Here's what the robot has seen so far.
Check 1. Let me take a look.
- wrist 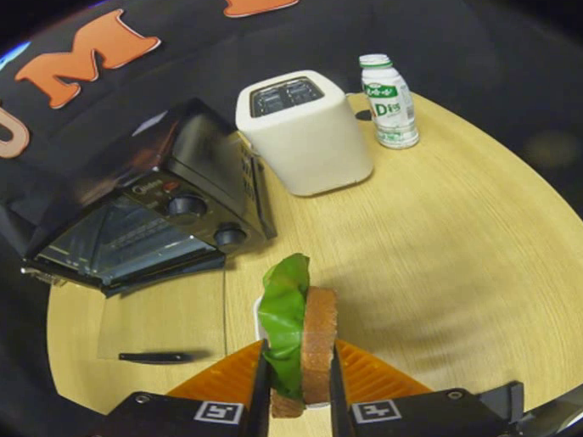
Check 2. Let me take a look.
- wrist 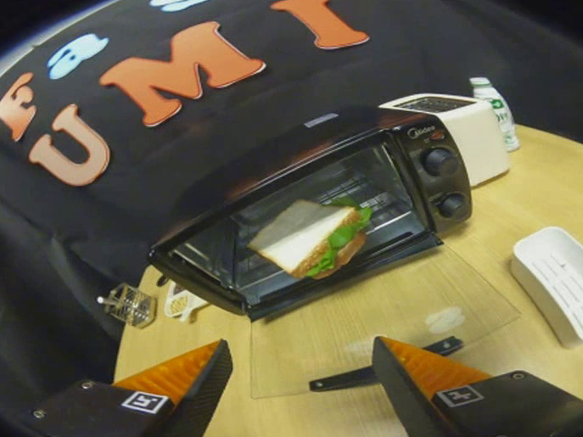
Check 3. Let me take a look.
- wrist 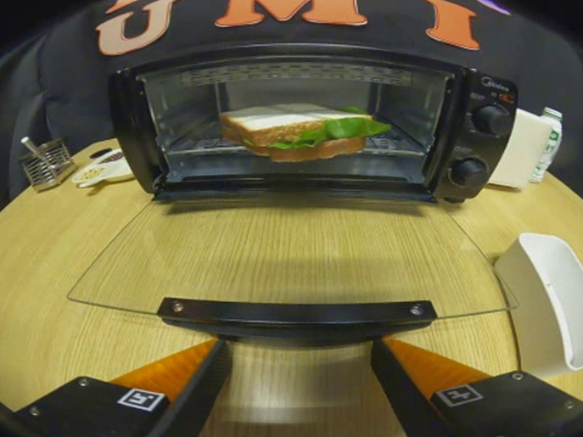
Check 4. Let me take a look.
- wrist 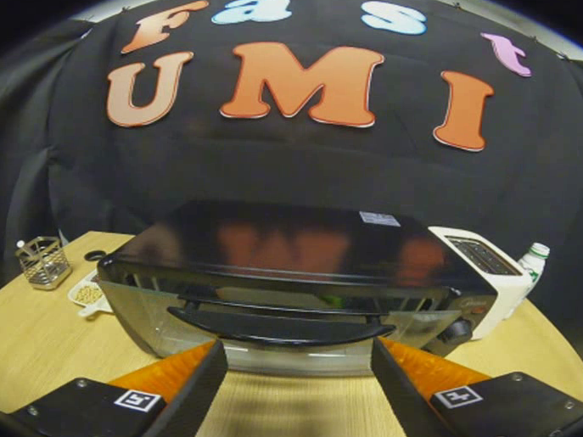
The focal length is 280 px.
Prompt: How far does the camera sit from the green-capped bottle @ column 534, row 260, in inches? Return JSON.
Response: {"value_in": 13.0}

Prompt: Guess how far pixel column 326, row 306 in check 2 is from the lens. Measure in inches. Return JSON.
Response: {"value_in": 13.5}

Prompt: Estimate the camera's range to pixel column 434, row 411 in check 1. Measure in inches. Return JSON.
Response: {"value_in": 2.1}

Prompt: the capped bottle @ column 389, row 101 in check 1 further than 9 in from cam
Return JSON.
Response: {"value": true}

